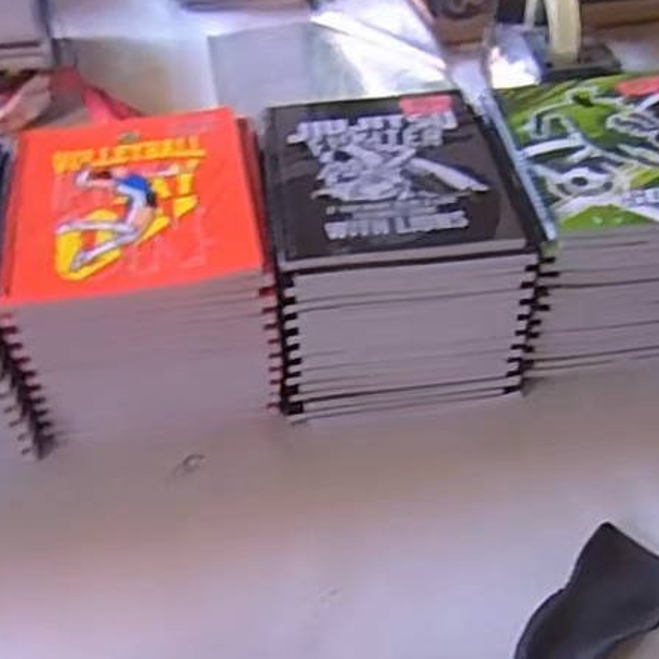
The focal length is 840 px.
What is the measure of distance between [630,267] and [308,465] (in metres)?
0.244

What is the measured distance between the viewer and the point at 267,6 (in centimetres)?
107.7

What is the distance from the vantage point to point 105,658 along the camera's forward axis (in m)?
0.452

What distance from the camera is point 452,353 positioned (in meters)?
0.558

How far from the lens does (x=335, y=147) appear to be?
0.619 metres

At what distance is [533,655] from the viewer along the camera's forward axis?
405 millimetres

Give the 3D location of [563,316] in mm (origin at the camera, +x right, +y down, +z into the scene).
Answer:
(157, -7, 559)

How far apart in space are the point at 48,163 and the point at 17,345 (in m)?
0.143

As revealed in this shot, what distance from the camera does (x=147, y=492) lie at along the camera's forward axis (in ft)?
1.773

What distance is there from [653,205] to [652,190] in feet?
0.064

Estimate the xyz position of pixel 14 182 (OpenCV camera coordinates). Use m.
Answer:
(-0.196, -0.085, 0.594)

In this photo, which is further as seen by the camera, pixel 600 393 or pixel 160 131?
pixel 160 131

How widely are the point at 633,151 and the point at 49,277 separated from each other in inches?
15.15

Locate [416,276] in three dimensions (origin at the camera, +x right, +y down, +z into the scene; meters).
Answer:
(0.056, -0.029, 0.531)

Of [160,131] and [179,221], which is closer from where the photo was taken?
[179,221]

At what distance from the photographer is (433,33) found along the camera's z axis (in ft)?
3.182

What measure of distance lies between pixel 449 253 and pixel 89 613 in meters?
0.298

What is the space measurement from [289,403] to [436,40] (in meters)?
0.547

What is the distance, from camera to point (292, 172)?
1.956 feet

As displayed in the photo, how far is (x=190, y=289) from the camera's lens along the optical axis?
520 millimetres
